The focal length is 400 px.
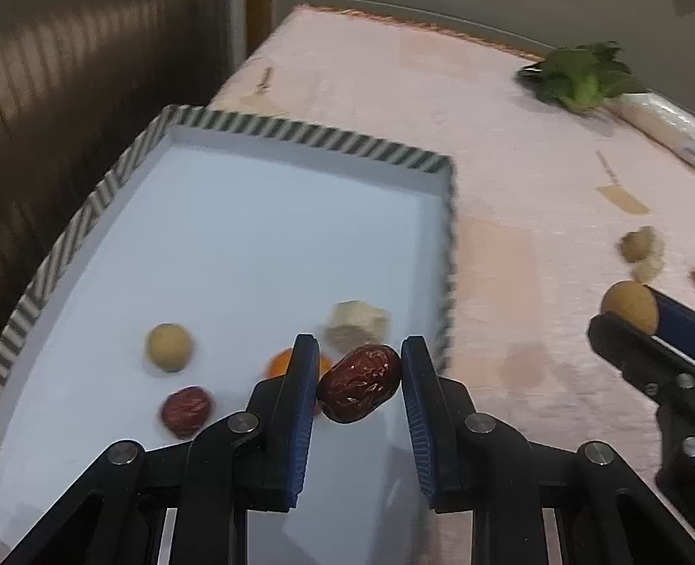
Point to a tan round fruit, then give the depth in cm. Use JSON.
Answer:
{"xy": [167, 347], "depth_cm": 18.4}

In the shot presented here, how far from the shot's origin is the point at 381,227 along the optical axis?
27.0cm

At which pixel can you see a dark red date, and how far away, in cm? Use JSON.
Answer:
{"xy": [361, 383], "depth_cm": 11.0}

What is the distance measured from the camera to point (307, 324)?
0.729 ft

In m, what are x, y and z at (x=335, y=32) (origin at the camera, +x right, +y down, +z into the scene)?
(-0.019, -0.344, 0.474)

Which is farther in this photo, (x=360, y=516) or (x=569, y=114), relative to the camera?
(x=569, y=114)

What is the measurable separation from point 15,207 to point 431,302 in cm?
35.7

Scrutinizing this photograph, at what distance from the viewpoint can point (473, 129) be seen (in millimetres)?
364

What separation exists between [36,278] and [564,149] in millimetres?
481

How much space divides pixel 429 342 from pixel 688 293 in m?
0.284

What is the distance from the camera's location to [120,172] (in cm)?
23.4

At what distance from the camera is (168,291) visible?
0.222m

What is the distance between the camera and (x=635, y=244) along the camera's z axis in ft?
0.912

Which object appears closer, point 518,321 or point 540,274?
point 518,321

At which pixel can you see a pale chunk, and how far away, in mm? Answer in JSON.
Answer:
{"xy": [357, 322], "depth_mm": 192}

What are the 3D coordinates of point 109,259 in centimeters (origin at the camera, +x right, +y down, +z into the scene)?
(-15.6, -1.3, 22.7)

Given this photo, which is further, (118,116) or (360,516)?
(118,116)

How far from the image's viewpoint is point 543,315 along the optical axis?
244mm

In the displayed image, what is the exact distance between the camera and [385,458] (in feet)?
0.607

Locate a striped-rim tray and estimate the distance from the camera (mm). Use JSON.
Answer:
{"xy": [298, 137], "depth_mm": 277}

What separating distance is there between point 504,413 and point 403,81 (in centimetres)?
36.3
